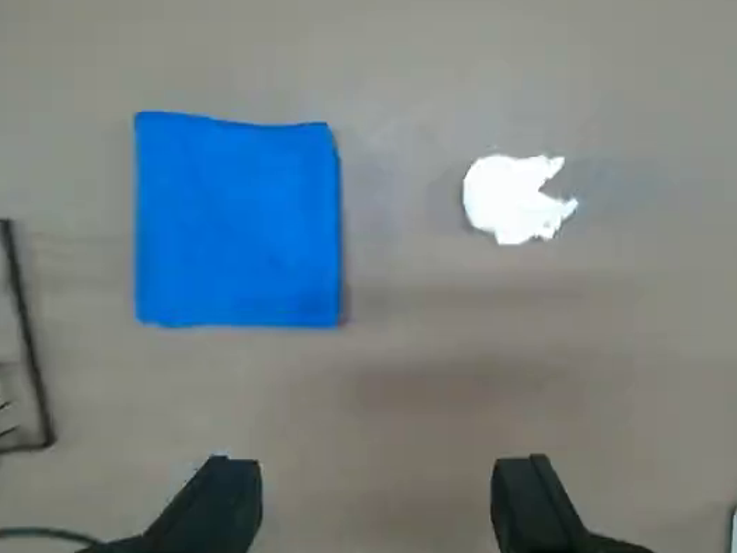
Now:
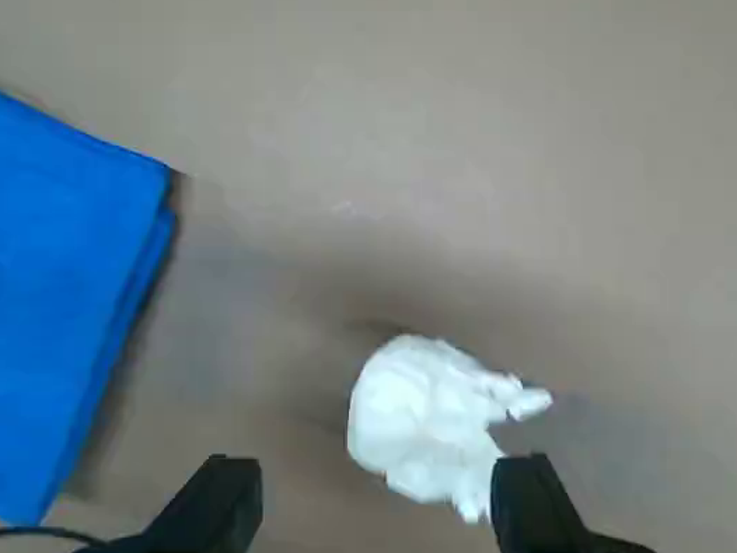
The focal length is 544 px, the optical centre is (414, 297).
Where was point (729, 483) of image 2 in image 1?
[686, 178]
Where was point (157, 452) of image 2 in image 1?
[372, 286]
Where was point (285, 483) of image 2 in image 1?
[445, 276]
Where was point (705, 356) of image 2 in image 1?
[642, 112]
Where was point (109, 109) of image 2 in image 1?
[281, 115]
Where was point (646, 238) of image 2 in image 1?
[582, 62]
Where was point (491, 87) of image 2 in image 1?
[467, 19]
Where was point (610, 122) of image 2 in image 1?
[537, 9]
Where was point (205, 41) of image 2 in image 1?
[315, 60]
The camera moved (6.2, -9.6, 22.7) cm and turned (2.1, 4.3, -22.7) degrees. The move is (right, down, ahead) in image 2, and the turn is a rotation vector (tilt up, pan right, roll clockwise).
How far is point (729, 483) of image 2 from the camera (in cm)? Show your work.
Match in image 1: (686, 178)
Lens distortion: small
Without the rotation = (686, 178) rotated by (-2.1, -4.3, 22.7) degrees = (656, 304)
Disparity in y = 304 − 483 = -179 px
Pixels from centre = 304 − 297 = 7 px
Depth = (focal length × move down − pixels from centre × move ahead) / disparity = (544 × (-9.6) − 7 × 22.7) / (-179) = (-5222.4 − 158.9) / (-179) = -5381.3 / (-179) = 30.1 cm
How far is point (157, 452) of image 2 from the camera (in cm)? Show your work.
Match in image 1: (372, 286)
Lens distortion: small
Without the rotation = (372, 286) rotated by (-2.1, -4.3, 22.7) degrees = (335, 282)
Disparity in x = 335 − 157 = 178 px
Pixels from centre = 335 − 414 = -79 px
Depth = (focal length × move right − pixels from centre × move ahead) / disparity = (544 × 6.2 − (-79) × 22.7) / 178 = (3372.8 − (-1793.3)) / 178 = 5166.1 / 178 = 29.0 cm
